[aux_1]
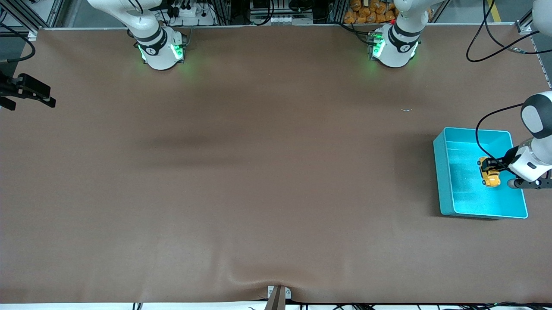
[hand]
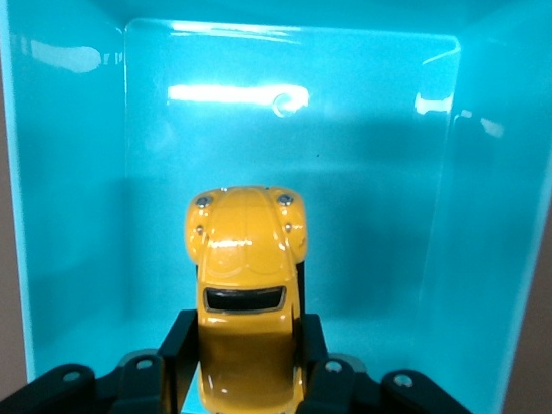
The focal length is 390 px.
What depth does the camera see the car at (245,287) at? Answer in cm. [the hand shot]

13.8 cm

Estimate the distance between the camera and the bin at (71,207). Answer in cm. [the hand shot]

21.8 cm

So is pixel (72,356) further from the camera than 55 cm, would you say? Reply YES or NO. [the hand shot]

NO

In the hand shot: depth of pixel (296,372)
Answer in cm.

14.7 cm

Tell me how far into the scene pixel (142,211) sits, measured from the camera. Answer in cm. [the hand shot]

28.1 cm

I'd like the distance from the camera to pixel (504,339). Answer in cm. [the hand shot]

18.9 cm

